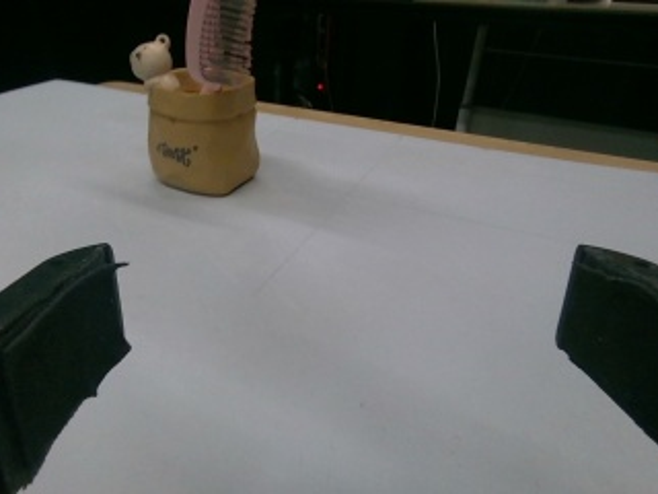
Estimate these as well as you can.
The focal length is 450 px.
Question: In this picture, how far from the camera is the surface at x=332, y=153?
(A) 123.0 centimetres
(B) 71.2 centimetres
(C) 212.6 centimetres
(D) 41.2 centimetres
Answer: D

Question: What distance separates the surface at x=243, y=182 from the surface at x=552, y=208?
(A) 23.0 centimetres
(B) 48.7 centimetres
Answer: A

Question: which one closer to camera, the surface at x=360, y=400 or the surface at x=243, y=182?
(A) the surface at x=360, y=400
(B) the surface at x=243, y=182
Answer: A

